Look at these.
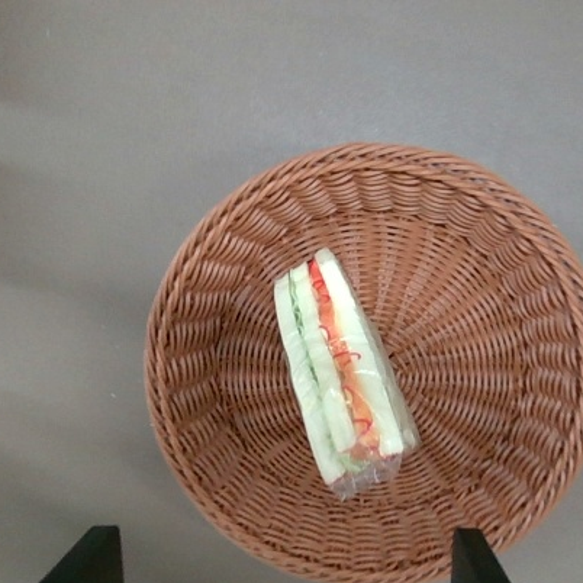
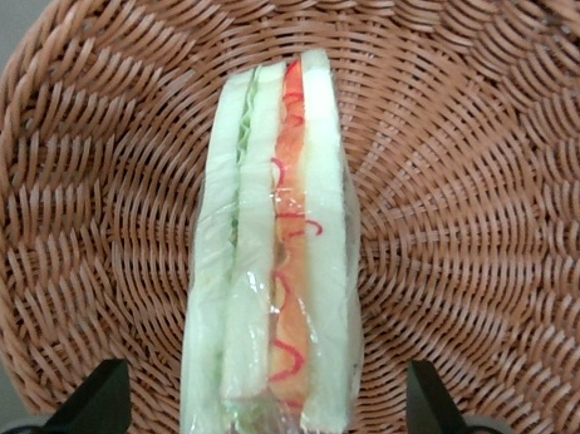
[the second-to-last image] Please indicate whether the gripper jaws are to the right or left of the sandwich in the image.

left

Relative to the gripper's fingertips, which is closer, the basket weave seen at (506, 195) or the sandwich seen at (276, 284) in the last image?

sandwich

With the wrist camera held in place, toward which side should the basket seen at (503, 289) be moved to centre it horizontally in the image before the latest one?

left

